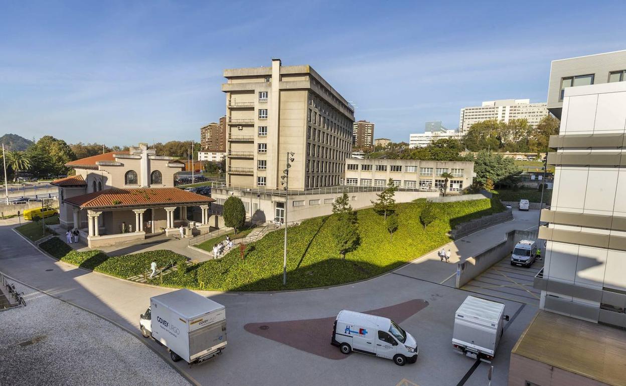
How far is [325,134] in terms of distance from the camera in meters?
58.1

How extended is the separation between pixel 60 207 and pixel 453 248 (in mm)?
52639

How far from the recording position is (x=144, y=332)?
1606 cm

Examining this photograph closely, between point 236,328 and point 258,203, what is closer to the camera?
point 236,328

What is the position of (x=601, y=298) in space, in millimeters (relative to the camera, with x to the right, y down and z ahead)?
(13525, 4955, 14500)

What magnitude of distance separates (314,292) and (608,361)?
50.6 ft

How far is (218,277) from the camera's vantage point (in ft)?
80.3

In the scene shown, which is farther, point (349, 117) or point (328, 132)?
point (349, 117)

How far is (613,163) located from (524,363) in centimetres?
996

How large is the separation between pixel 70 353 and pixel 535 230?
4798cm

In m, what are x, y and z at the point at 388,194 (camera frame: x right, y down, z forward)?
(9.11, 0.15, 37.03)

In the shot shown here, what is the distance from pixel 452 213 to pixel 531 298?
20374 millimetres

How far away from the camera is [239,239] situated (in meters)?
34.7

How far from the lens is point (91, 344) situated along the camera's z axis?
15367mm

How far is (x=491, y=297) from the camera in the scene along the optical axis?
74.7 ft

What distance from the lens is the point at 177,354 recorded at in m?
14.0

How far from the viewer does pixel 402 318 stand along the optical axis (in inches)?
744

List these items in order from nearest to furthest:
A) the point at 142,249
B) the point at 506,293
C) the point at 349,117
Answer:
the point at 506,293
the point at 142,249
the point at 349,117

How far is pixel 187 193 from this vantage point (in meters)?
41.8

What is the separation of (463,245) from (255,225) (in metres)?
25.3

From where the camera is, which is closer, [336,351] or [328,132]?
[336,351]

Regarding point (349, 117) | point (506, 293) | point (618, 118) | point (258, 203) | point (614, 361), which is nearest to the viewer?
point (614, 361)

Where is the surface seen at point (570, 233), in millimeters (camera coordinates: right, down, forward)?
(12611, 2005, 15156)
